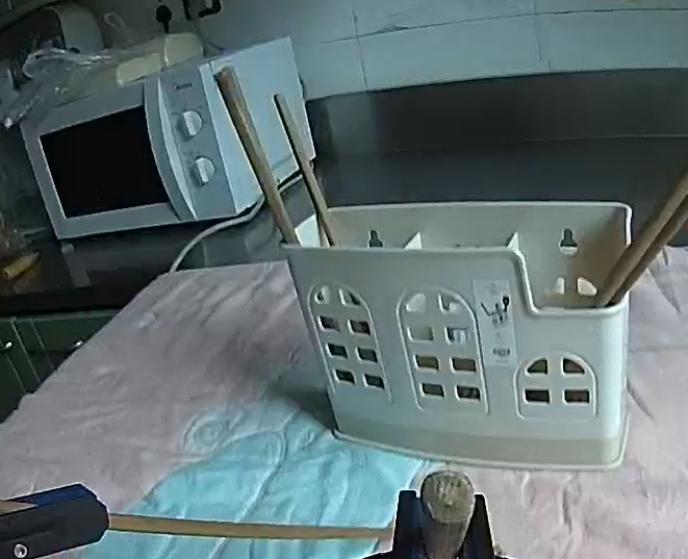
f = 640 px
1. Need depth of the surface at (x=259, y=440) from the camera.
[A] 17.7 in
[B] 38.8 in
[A]
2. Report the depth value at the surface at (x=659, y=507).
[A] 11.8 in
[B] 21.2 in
[A]
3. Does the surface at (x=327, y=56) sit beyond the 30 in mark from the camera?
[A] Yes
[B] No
[A]
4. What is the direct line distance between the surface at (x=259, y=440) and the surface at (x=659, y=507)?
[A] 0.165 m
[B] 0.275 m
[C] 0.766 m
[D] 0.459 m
[B]
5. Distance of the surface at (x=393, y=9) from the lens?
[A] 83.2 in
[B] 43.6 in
[B]
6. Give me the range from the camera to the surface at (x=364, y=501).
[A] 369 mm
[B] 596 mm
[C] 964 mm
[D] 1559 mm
[A]
